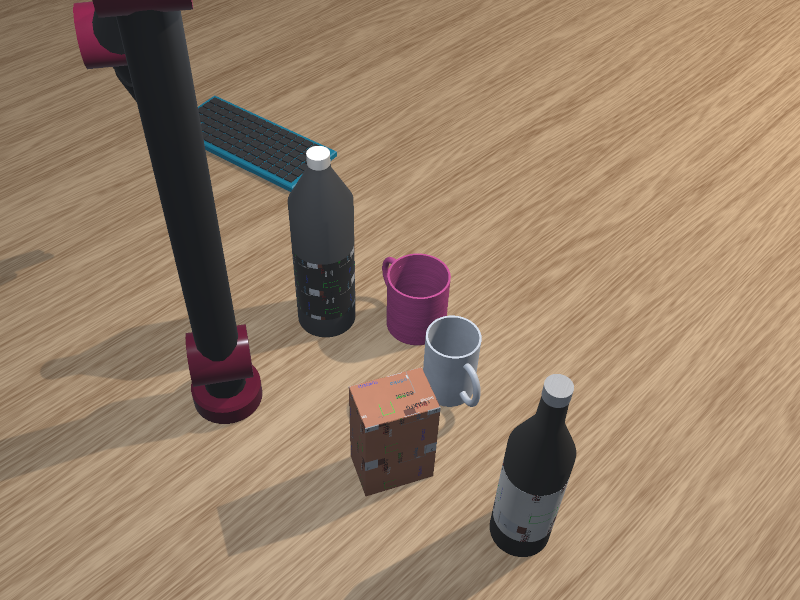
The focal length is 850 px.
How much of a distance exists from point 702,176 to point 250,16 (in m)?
1.04

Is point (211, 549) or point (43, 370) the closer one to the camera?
point (211, 549)

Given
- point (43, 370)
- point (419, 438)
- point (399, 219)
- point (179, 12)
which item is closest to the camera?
point (179, 12)

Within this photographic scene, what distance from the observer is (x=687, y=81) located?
176.8 cm

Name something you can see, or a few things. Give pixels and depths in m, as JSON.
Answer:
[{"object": "bottle", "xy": [323, 247], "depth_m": 1.135}]

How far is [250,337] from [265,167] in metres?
0.38

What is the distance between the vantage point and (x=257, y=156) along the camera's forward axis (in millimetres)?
1536

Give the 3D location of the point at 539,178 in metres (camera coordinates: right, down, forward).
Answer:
(0.254, -0.221, 1.540)

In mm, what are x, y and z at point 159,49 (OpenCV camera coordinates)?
(-212, -220, 746)

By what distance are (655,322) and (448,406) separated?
0.37 metres

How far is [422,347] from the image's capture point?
126.5cm

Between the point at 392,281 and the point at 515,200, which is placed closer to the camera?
the point at 392,281

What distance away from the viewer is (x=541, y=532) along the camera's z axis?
1.00 m

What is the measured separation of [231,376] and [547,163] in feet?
2.51

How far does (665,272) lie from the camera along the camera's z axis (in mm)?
1386

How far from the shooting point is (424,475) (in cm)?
110.7

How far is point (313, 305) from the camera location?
4.015 ft

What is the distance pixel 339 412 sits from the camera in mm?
1182
